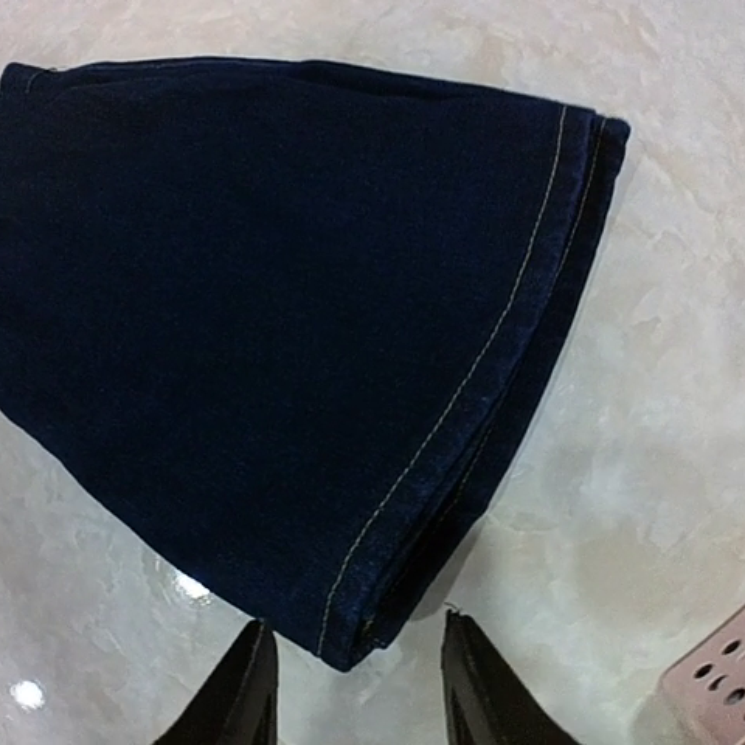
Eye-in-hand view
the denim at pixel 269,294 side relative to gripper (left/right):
left
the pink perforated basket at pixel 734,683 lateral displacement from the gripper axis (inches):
right: 5.2
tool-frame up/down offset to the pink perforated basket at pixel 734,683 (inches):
down: 2.7
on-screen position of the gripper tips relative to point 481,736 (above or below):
above
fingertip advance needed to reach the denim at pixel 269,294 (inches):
6.1
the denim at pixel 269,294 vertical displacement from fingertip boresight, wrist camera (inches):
up: 0.9
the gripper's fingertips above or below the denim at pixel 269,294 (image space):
below
